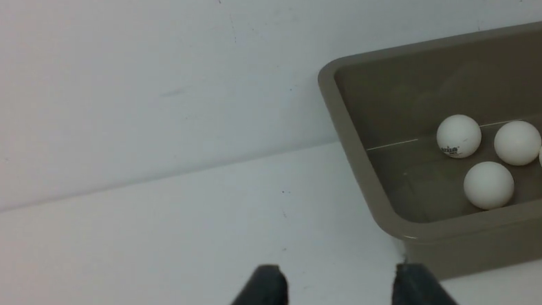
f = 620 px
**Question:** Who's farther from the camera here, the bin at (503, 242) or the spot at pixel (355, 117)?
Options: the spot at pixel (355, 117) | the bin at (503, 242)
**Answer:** the spot at pixel (355, 117)

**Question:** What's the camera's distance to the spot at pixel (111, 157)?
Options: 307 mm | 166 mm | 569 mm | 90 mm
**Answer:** 569 mm

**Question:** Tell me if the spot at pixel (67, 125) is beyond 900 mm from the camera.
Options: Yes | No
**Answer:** No

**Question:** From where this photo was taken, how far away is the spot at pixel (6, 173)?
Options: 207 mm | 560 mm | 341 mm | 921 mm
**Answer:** 560 mm

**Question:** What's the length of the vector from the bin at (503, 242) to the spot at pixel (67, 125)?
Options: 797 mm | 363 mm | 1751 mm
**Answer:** 363 mm

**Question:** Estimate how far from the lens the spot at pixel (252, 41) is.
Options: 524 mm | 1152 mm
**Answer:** 524 mm

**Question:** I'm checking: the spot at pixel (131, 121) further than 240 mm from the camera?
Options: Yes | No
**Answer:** Yes

